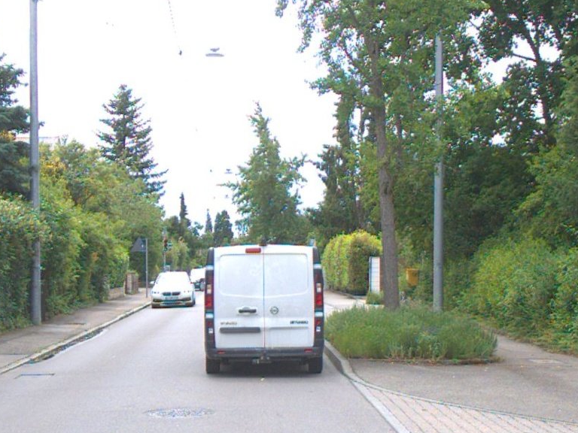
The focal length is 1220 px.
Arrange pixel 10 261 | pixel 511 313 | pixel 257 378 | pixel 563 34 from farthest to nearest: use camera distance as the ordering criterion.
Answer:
pixel 563 34 > pixel 10 261 > pixel 511 313 > pixel 257 378

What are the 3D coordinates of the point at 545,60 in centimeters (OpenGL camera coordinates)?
(755, 436, -3631)

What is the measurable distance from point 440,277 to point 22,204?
12.2 m

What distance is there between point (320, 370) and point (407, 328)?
84.2 inches

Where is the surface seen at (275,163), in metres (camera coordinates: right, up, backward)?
(-0.89, 3.19, -77.58)

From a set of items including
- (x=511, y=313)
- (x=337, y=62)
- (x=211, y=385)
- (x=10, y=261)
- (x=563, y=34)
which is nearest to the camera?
(x=211, y=385)

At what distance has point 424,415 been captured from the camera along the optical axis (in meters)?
13.7

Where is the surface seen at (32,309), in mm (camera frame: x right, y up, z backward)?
(-7421, -2570, -35024)

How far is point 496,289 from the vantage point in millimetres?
29235

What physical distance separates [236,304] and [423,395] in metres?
3.38

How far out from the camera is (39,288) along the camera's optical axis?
3436cm

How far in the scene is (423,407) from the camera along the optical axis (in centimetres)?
1461

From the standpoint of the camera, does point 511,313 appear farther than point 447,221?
No

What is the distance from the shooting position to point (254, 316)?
701 inches

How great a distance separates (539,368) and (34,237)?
52.0 ft

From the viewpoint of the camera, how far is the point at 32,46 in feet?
114

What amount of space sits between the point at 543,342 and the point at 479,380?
25.1 feet

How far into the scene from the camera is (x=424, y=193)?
135 feet

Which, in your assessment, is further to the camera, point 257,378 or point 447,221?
point 447,221

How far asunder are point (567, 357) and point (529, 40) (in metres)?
17.9

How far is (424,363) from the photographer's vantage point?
19.5 meters

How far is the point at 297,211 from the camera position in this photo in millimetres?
77549
